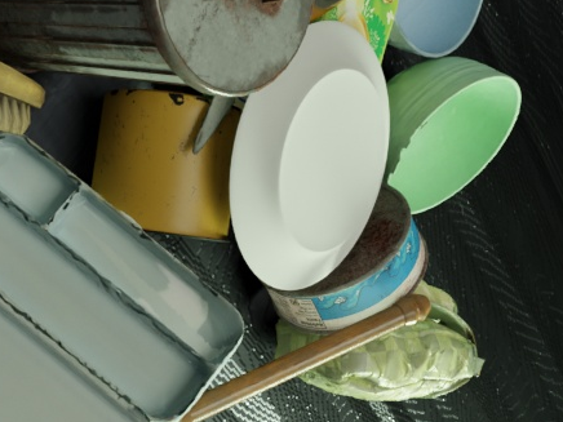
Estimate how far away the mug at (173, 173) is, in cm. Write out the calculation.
Edge pixels: (164, 90), (164, 233)
Physical span ≈ 9.8 cm
Span in the image = 233 − 90 = 143 px
Focal length ≈ 1180 px
Depth = focal length × physical span / span in the image = 1180 × 9.8 / 143 = 80.9 cm
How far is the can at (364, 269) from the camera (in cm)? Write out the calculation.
Edge pixels: (279, 317), (408, 204)
Physical span ≈ 13.5 cm
Span in the image = √((408 − 279)² + (317 − 204)²) = 171 px
Depth = focal length × physical span / span in the image = 1180 × 13.5 / 171 = 93.2 cm
